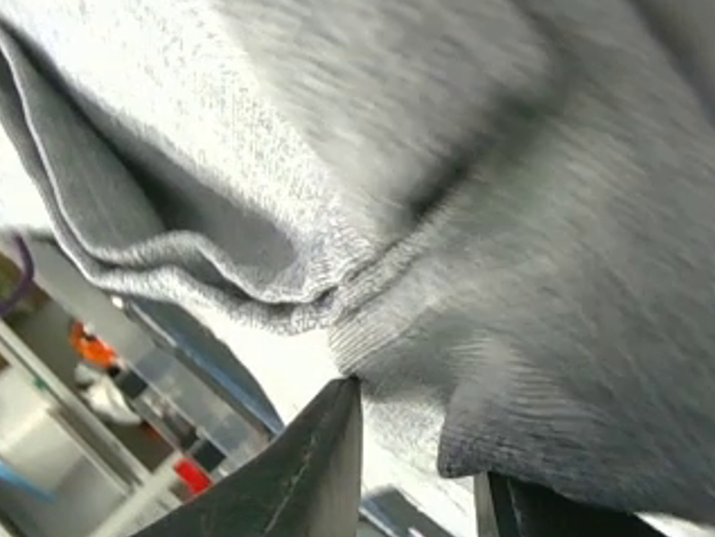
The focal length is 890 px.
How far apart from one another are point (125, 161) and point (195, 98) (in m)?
0.050

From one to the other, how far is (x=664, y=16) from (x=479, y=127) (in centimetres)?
1.8

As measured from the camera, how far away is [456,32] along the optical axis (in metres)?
0.069

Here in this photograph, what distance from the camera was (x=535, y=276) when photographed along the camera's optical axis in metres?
0.081

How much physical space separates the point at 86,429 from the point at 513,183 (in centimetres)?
233.3

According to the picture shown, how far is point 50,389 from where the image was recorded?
230.8 centimetres

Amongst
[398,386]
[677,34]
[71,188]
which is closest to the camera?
[677,34]

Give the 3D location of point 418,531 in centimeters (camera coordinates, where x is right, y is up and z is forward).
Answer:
(2.4, -10.4, 34.7)

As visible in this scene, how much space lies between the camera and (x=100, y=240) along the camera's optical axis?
6.40 inches

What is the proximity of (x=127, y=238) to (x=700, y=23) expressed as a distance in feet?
0.401

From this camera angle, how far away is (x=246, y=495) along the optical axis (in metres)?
0.096

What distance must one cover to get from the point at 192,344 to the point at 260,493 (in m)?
0.338

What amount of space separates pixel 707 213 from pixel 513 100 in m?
0.018

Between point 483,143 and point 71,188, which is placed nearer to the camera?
point 483,143

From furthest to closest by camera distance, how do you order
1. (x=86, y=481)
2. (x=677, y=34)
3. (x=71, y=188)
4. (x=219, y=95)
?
(x=86, y=481)
(x=71, y=188)
(x=219, y=95)
(x=677, y=34)

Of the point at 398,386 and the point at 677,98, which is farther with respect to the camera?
the point at 398,386

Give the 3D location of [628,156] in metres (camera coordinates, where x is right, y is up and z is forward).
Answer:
(0.021, 0.009, 0.068)

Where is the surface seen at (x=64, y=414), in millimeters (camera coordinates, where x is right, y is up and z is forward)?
(-724, -363, 2281)

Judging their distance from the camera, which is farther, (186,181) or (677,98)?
(186,181)

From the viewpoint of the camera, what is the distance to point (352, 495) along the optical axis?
0.127 meters

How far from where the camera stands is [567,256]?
0.252ft

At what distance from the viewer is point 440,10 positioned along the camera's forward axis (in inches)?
2.69

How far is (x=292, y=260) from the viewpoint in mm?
128
